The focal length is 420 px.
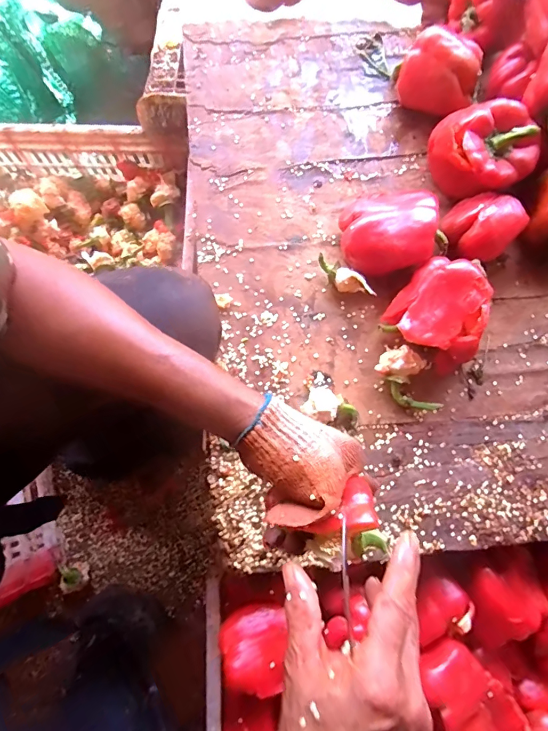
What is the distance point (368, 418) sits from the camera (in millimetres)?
485

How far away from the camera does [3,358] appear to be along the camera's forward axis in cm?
37.4

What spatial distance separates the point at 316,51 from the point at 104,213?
41.3 cm

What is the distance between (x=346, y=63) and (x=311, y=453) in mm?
576

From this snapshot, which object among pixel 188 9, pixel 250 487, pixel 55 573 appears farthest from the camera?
pixel 55 573

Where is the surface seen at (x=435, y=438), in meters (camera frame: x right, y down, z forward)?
(0.186, 0.084, 0.480)

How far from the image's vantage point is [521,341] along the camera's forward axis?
50.7 centimetres

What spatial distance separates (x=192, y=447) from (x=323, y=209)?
0.505m

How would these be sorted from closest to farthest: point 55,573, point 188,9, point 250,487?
point 250,487
point 188,9
point 55,573

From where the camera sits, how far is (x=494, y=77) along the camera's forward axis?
1.805 feet

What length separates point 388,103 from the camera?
580 mm

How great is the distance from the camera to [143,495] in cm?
79.9

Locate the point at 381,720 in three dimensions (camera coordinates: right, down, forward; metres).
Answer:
(0.059, 0.195, 0.230)

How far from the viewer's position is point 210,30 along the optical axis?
1.988ft

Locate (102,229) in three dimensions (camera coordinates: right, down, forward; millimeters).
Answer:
(-287, -228, 699)

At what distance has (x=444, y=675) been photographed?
458mm

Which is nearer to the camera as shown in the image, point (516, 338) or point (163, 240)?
point (516, 338)

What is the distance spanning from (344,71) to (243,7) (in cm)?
18.6

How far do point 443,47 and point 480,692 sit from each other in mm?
756

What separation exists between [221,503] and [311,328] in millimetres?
226

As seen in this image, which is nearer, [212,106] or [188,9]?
[212,106]

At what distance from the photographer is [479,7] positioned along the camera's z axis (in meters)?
0.541

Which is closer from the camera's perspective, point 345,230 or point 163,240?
point 345,230
